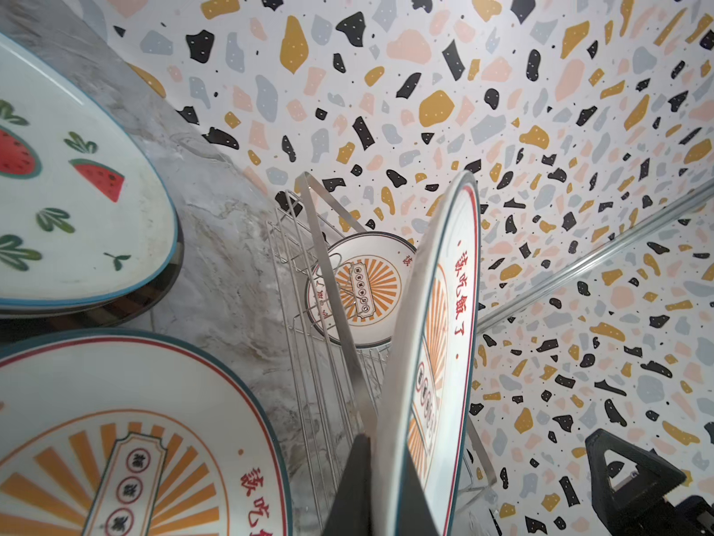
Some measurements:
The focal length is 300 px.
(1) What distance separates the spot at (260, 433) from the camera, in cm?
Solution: 23.6 cm.
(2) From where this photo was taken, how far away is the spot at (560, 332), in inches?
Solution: 32.3 in.
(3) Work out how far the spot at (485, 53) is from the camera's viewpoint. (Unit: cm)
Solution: 51.3 cm.
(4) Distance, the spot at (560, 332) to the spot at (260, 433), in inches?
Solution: 34.9 in.
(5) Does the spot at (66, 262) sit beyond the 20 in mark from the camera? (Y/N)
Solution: N.
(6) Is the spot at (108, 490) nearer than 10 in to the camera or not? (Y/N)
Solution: Y.
